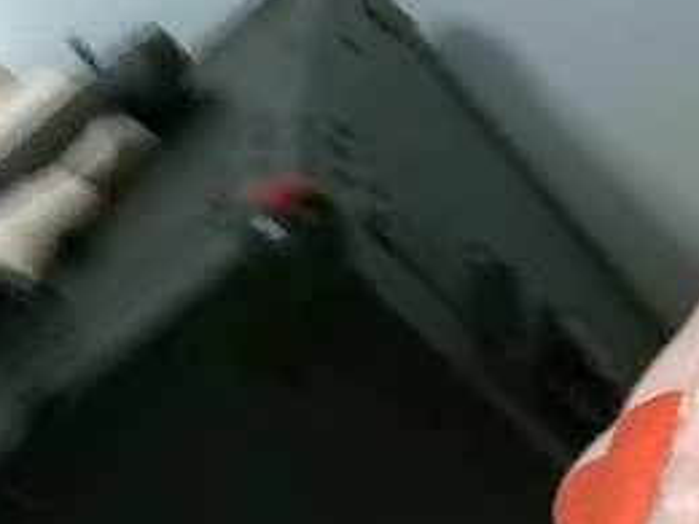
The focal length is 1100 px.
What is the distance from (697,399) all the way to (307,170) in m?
0.38

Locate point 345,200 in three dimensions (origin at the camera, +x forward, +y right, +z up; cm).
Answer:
(45.3, 0.0, 2.4)

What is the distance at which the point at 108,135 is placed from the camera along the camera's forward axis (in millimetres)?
562

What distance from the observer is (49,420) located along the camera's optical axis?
47.6 centimetres

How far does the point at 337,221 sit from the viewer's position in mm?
431

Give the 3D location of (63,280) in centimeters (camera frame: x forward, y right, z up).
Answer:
(51.5, -12.3, -1.0)

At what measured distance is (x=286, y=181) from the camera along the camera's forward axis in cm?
43.2

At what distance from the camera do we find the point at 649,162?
0.81 metres

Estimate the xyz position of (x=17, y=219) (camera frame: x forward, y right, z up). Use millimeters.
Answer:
(513, -140, 16)

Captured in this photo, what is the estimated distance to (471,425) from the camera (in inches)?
17.89

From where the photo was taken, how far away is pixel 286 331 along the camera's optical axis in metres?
0.44

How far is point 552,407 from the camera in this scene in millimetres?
486

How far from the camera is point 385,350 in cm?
43.9

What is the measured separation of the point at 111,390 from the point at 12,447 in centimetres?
5.4
